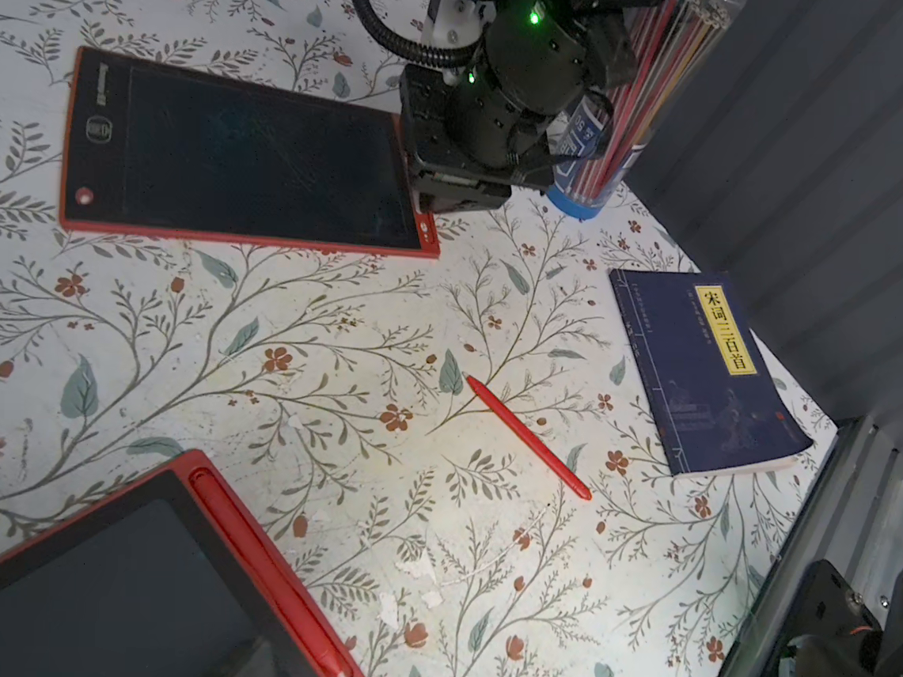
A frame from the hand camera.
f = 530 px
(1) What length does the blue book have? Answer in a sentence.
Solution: Taking its longest dimension, the blue book measures about 0.184 m.
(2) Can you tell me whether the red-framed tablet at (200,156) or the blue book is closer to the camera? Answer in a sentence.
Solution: Of the red-framed tablet at (200,156) and the blue book, the lower depth value goes to the red-framed tablet.
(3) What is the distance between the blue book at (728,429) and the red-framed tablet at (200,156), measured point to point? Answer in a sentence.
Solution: distance from the blue book at (728,429) to the red-framed tablet at (200,156) is roughly 0.428 m
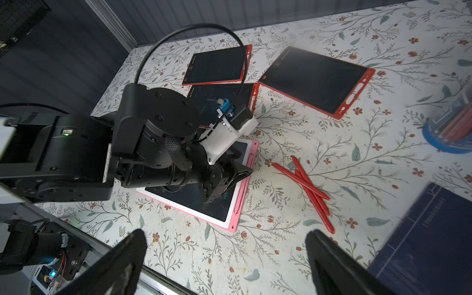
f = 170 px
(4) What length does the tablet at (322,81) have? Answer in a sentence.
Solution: Taking its longest dimension, the tablet at (322,81) measures about 0.222 m.
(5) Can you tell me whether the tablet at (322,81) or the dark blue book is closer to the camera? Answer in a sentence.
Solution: Of the tablet at (322,81) and the dark blue book, the lower depth value goes to the dark blue book.
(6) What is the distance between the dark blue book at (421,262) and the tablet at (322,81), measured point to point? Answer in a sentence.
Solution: distance from the dark blue book at (421,262) to the tablet at (322,81) is roughly 0.337 m
